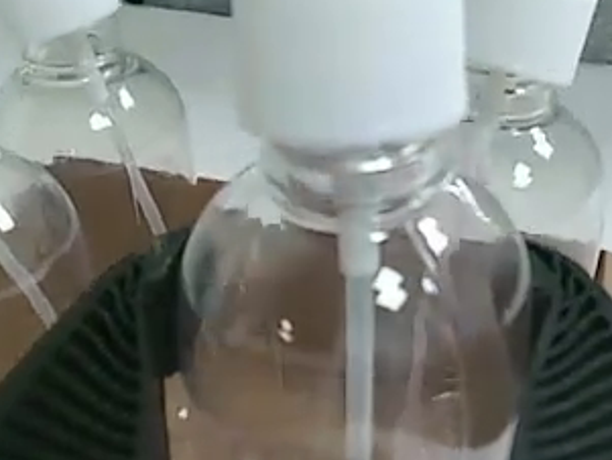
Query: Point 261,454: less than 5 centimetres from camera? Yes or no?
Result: no
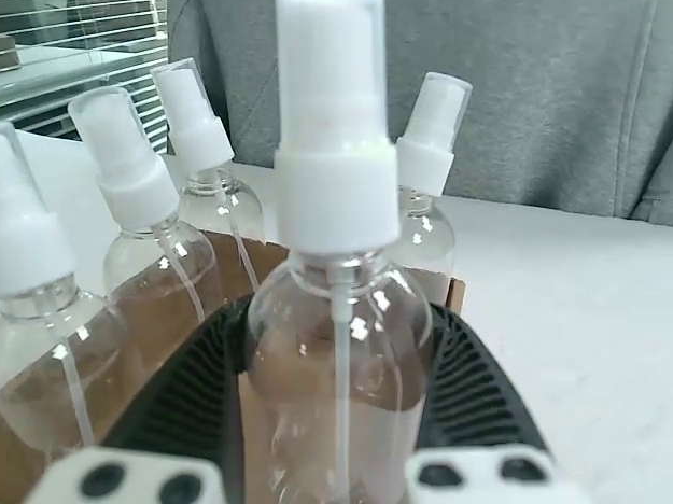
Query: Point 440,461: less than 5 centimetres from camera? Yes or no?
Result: no
